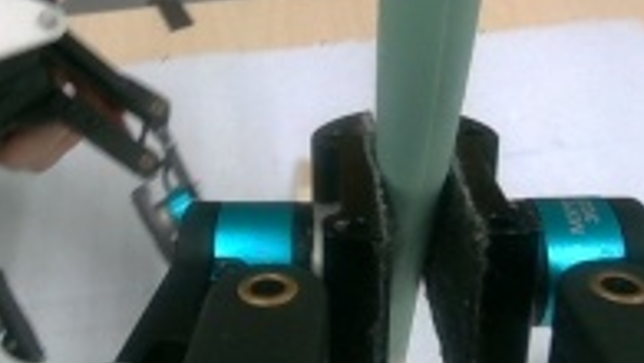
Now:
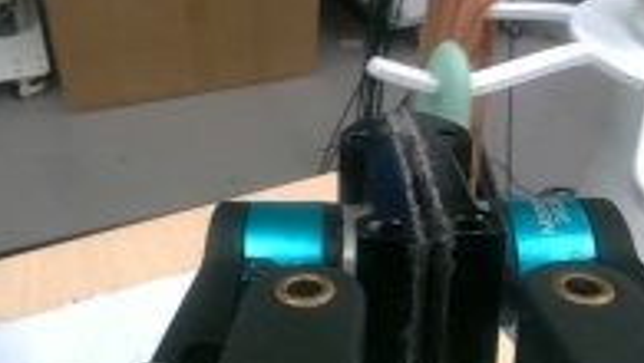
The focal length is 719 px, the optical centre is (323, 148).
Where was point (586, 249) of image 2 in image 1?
on the gripper
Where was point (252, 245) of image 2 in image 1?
moved
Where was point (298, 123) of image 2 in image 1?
out of view
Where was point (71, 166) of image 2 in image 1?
out of view
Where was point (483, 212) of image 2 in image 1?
on the gripper
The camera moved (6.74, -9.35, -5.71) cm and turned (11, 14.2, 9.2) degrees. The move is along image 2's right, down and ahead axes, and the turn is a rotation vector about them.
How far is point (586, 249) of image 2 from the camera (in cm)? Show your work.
Match in image 1: it moves with the camera, so can't triangulate
Depth: about 8.5 cm
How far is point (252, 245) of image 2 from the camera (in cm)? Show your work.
Match in image 1: it moved, so can't triangulate
Depth: about 8.7 cm
